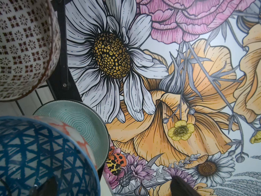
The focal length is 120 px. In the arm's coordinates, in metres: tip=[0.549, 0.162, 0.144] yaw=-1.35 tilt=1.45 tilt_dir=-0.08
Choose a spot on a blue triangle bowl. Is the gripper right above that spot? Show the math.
Blue triangle bowl: pixel (25, 164)
Spot straight below the gripper: (94, 186)
Error right in the picture ~ -0.006 m
Error up in the picture ~ 0.030 m
Picture right, in the arm's axes = (cos(yaw), sin(yaw)) = (cos(-1.35), sin(-1.35)) = (0.219, -0.976)
Picture up, in the arm's axes = (-sin(yaw), cos(yaw)) = (0.976, 0.219)
Move = error right * picture right + error up * picture up = -0.006 * (0.219, -0.976) + 0.030 * (0.976, 0.219) = (0.028, 0.012) m
New position = tip + move = (0.549, 0.162) + (0.028, 0.012) = (0.577, 0.174) m
Distance to move = sqrt(0.028**2 + 0.012**2) = 0.030 m
Lined up (within 0.02 m)? 0.030 >= 0.02, so no
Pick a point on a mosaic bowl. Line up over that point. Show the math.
Mosaic bowl: pixel (20, 52)
Spot straight below the gripper: (94, 186)
Error right in the picture ~ -0.086 m
Error up in the picture ~ 0.123 m
Picture right, in the arm's axes = (cos(yaw), sin(yaw)) = (cos(-1.35), sin(-1.35)) = (0.219, -0.976)
Picture up, in the arm's axes = (-sin(yaw), cos(yaw)) = (0.976, 0.219)
Move = error right * picture right + error up * picture up = -0.086 * (0.219, -0.976) + 0.123 * (0.976, 0.219) = (0.101, 0.111) m
New position = tip + move = (0.549, 0.162) + (0.101, 0.111) = (0.650, 0.273) m
Distance to move = sqrt(0.101**2 + 0.111**2) = 0.150 m
Lined up before the move (within 0.02 m)? 0.150 >= 0.02, so no
